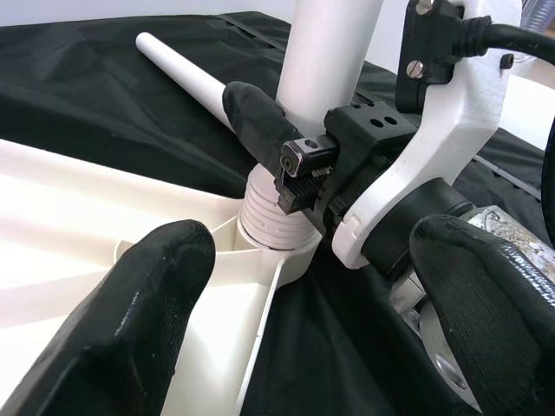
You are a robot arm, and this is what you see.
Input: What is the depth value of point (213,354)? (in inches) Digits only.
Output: 6.6
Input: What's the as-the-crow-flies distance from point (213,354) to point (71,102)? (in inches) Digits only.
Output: 11.1
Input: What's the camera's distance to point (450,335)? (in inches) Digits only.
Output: 3.2
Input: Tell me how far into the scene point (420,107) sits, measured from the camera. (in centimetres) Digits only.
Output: 12.2
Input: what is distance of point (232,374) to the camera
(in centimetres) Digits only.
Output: 16.3
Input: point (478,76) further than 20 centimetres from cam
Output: No
